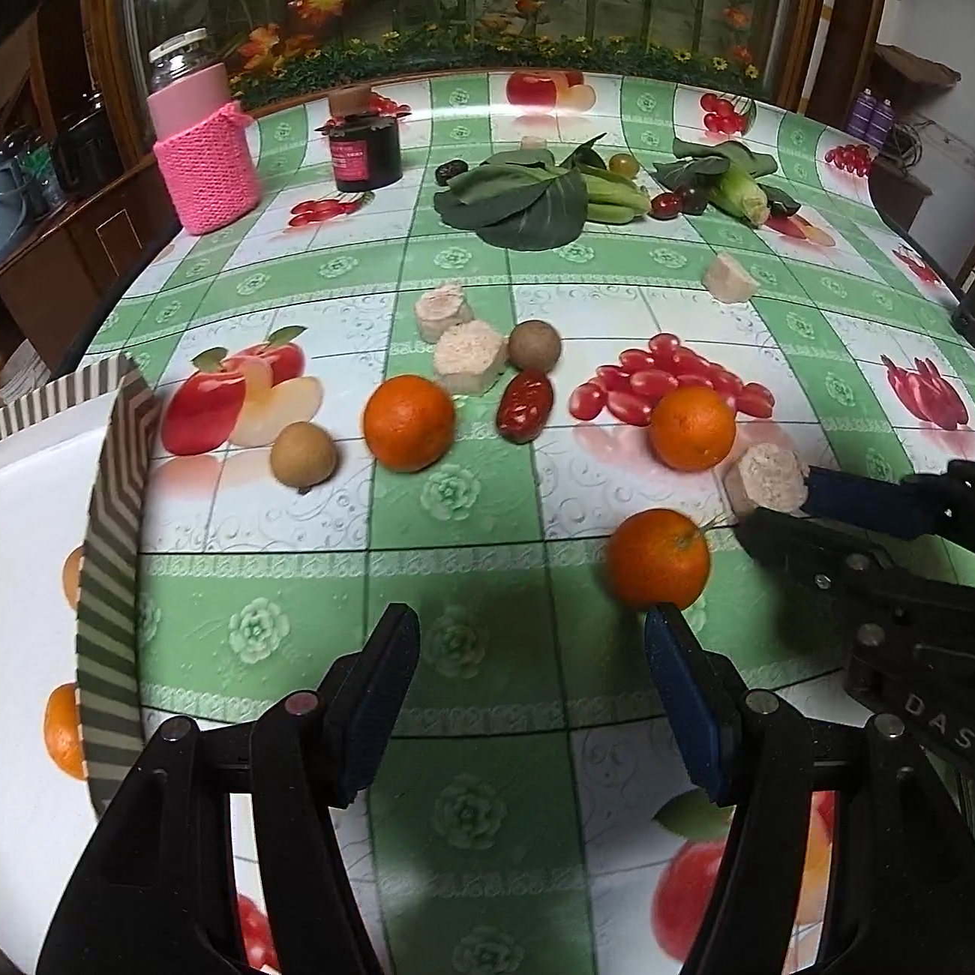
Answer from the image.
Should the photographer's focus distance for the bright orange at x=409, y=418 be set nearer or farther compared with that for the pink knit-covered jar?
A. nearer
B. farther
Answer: A
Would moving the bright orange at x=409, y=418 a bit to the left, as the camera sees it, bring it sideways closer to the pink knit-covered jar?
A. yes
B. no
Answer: A
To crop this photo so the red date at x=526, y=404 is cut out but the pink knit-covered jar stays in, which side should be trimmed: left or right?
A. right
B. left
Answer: A
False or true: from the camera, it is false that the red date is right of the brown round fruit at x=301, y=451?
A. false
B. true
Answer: A
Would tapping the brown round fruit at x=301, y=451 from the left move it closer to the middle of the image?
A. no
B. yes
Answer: B
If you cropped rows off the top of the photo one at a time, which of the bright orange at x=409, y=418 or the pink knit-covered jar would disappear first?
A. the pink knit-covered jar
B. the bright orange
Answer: A
